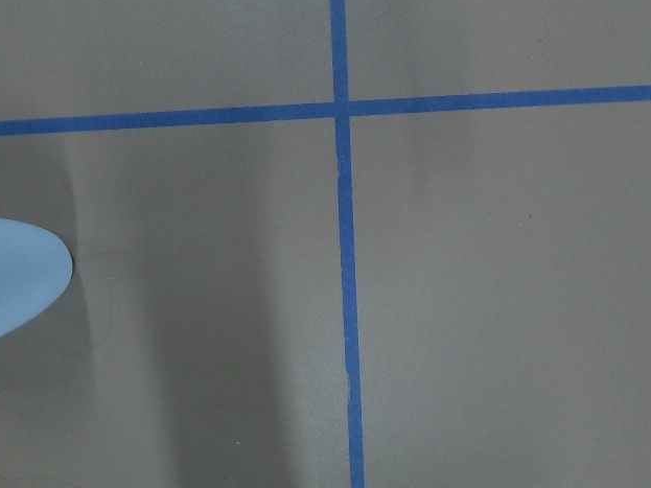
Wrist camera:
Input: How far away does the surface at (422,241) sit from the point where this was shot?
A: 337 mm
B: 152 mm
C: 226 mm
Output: A: 337 mm
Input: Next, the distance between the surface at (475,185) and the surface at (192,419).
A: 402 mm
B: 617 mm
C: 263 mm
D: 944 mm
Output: C: 263 mm
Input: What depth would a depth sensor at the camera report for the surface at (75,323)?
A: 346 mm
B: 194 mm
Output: A: 346 mm
